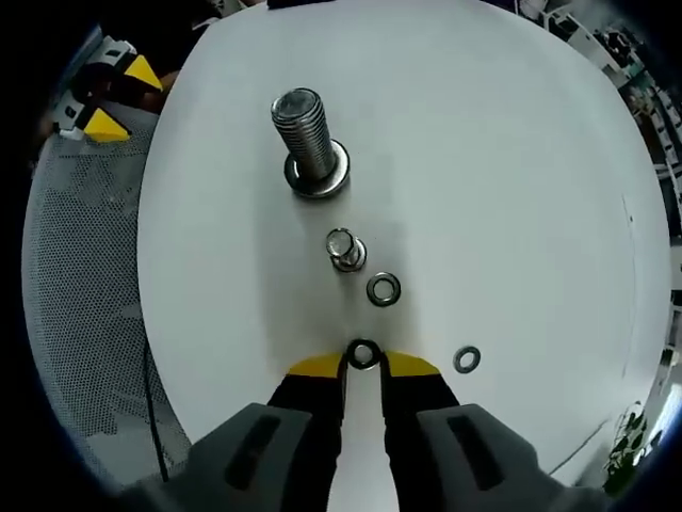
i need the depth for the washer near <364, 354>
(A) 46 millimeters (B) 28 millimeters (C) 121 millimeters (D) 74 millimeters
C
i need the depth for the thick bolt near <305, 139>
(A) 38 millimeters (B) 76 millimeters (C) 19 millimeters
B
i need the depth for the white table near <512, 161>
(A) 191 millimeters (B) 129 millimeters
B
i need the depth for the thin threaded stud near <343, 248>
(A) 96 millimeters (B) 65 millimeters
B
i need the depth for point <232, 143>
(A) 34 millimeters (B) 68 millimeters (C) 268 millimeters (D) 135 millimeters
D
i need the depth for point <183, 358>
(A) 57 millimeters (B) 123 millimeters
B
